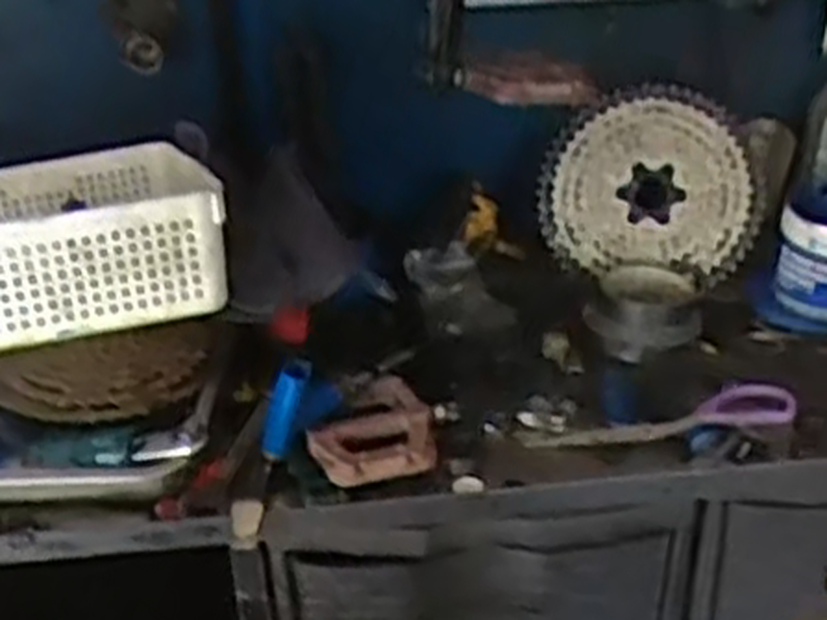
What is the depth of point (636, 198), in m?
1.123
